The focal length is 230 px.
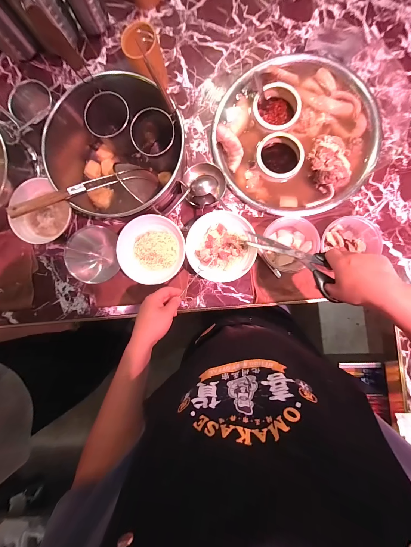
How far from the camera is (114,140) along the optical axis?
63.5 cm

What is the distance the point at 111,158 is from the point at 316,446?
83.3cm

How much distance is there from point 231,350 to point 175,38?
2.837 feet

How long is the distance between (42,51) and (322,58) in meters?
0.819

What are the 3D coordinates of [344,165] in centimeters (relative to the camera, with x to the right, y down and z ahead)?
(35.2, -27.3, 56.6)

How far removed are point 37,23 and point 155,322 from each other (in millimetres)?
601

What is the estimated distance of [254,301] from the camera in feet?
2.012

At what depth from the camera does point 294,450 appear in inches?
8.50

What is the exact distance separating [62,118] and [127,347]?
2.055 ft

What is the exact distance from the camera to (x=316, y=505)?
0.588ft

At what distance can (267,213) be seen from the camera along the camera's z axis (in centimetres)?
61.5

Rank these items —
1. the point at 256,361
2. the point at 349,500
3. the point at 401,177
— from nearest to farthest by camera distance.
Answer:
the point at 349,500
the point at 256,361
the point at 401,177

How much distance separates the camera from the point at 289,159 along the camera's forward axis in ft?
2.127

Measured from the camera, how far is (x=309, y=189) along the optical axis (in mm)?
612

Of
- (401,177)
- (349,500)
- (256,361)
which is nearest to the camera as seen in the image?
(349,500)

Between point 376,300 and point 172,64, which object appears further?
point 172,64

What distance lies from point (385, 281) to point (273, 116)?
0.566 m

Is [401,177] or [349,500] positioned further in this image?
[401,177]

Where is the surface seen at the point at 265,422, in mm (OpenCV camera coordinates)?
(66, 164, 250)

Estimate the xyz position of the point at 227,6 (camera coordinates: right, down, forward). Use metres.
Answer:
(0.063, -0.760, 0.631)

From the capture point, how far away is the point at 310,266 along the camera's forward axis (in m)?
0.439

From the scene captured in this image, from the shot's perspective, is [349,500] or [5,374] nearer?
[349,500]

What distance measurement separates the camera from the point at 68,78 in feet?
2.214
